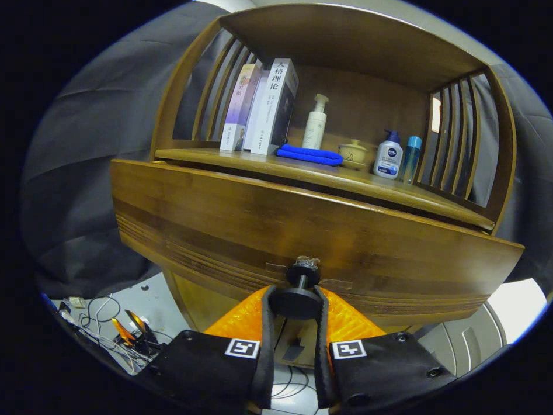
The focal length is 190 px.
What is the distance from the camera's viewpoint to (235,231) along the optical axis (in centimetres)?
15.4

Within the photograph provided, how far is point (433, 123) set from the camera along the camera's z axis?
0.349 meters

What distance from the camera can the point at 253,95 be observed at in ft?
1.132

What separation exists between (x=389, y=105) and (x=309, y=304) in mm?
605

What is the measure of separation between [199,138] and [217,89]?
140 mm

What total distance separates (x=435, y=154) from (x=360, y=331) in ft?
1.625

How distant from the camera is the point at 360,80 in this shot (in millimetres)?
416

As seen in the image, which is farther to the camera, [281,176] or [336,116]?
[336,116]

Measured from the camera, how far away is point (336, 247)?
136mm

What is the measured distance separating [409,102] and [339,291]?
2.036 feet

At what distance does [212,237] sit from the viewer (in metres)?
0.163

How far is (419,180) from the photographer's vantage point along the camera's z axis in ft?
1.393

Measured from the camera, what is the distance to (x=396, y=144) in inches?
14.59

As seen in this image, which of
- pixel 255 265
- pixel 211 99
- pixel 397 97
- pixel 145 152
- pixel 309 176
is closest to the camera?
pixel 255 265

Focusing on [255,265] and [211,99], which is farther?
[211,99]

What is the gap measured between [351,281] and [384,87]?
24.17 inches

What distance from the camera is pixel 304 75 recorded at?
0.451 m

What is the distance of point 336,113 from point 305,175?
40.8 centimetres

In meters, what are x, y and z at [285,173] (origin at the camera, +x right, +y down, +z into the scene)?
(0.009, -0.042, 0.205)

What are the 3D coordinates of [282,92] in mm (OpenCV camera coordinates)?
(5, -276, 331)

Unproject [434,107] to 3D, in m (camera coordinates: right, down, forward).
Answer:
(0.439, -0.348, 0.333)

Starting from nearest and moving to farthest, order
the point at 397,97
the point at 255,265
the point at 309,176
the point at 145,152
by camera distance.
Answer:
the point at 255,265 < the point at 309,176 < the point at 397,97 < the point at 145,152

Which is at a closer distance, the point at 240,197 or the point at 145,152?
the point at 240,197
